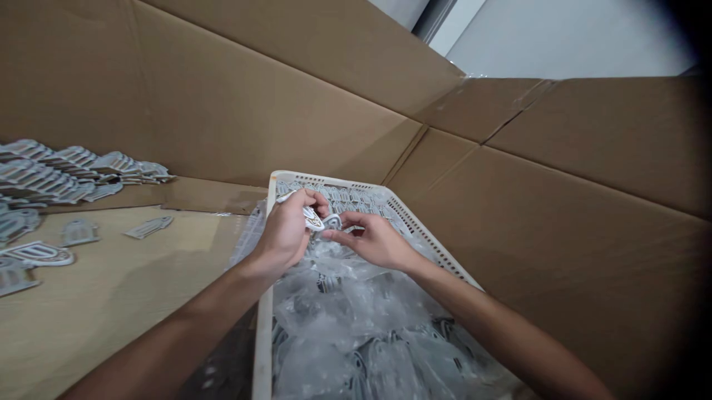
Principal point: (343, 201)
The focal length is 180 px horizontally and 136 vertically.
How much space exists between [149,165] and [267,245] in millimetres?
536

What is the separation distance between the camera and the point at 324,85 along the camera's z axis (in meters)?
0.58

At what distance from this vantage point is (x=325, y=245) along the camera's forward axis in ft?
1.23

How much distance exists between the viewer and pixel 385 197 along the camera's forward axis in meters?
0.65

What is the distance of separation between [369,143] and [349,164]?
119 mm

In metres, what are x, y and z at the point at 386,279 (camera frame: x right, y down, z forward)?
(0.091, 0.217, 0.369)

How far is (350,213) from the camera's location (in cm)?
26.3

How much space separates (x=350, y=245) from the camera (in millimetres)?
239

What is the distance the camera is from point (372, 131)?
0.61 metres

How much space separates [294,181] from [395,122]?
0.43 metres

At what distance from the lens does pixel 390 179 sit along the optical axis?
69.8 cm

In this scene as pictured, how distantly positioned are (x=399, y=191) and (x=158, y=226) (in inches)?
27.97

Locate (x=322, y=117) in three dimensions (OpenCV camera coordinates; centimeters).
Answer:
(-6.9, -38.0, 60.0)

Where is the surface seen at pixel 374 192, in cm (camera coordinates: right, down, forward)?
(11.7, -4.5, 65.0)

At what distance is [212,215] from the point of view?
448 millimetres

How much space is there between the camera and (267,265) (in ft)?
0.56

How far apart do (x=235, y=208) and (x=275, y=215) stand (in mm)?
383

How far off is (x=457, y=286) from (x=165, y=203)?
62.1 cm
